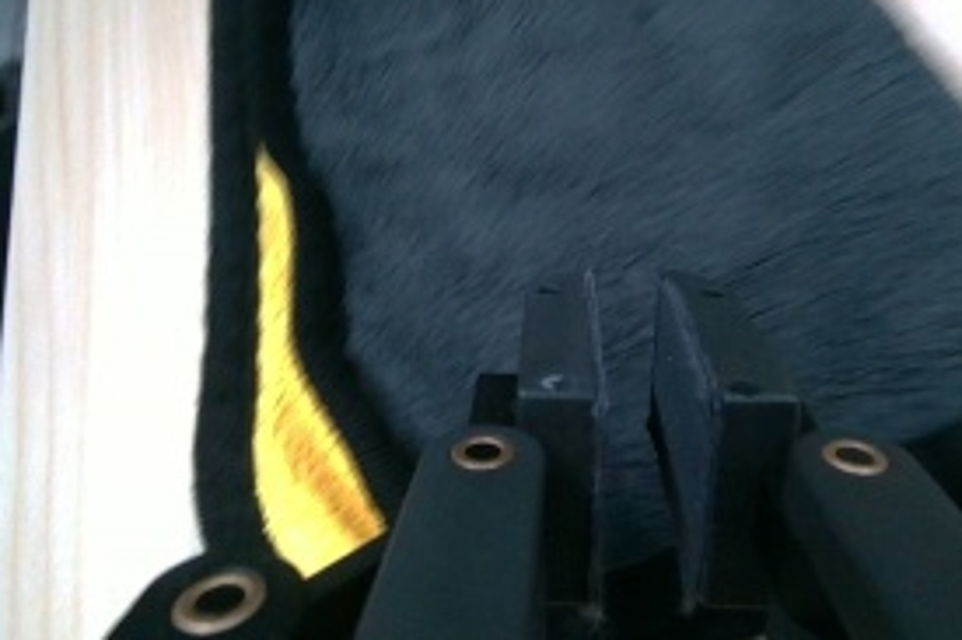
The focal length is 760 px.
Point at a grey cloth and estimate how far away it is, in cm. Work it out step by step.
Position in the image: (617, 92)
Opposite edges: (349, 298), (923, 66)
Size in pixels = sqrt((923 - 349)^2 + (298 - 66)^2) = 619 px
Physical size ≈ 13.2 cm
Distance = focal length * physical size / size in pixels = 760 * 13.2 / 619 = 16.2 cm
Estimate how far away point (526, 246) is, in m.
0.150
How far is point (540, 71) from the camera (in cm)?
17.7
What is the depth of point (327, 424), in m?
0.121
